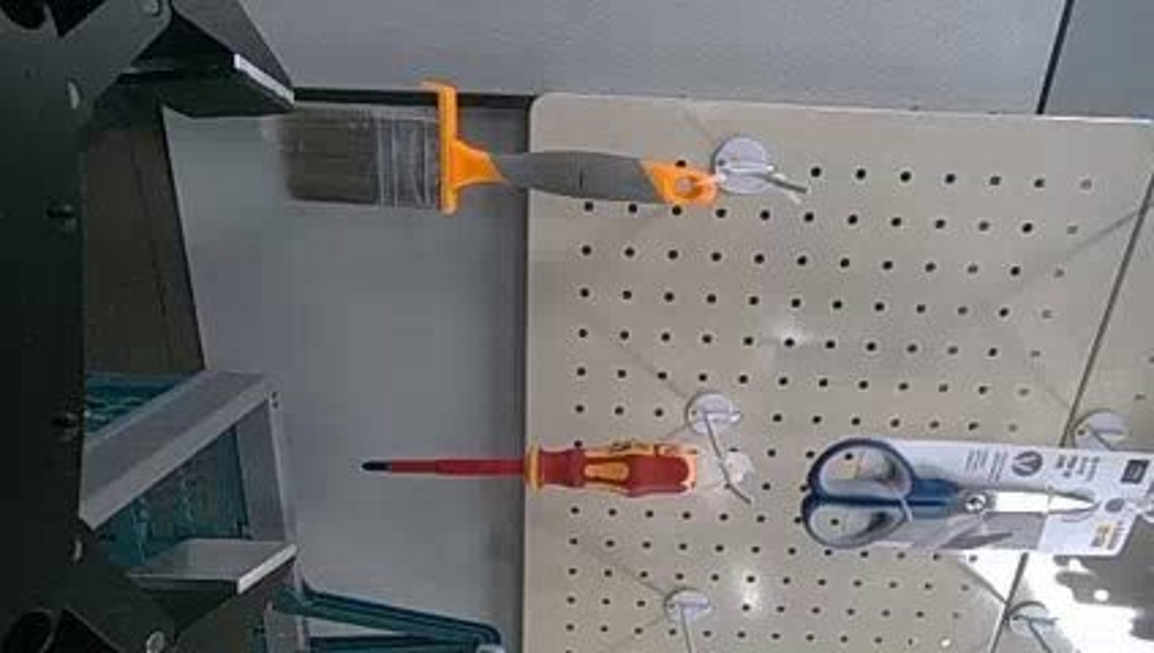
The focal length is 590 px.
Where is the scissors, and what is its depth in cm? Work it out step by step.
Location: (855, 510)
Endpoints: (809, 493), (1068, 493)
Apparent span = 1068 - 809 = 259 px
Real span ≈ 15.2 cm
Depth = focal length · real span / apparent span = 590 · 15.2 / 259 = 34.6 cm
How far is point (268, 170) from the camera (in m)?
0.414
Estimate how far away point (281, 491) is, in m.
0.295
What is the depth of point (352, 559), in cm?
51.9
